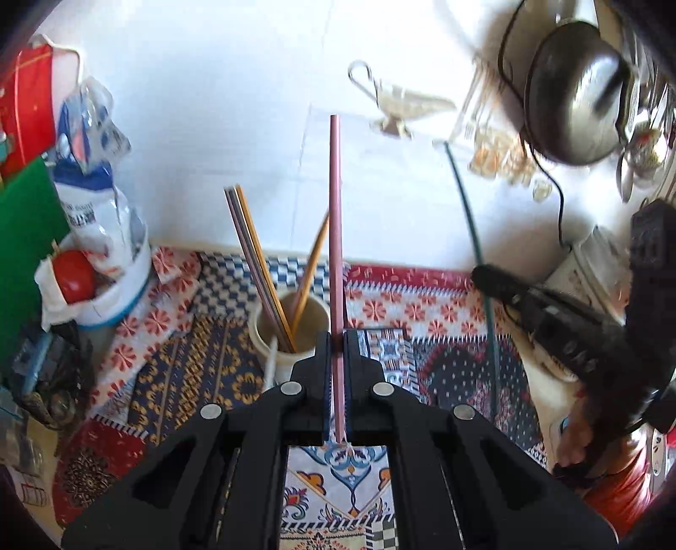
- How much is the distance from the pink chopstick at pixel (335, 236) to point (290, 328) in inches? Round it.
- approx. 8 inches
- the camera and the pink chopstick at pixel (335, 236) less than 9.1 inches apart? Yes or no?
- yes
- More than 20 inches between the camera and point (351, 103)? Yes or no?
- no
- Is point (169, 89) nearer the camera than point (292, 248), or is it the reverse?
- point (169, 89)
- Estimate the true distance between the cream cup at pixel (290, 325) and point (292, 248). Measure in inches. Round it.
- approx. 6 inches
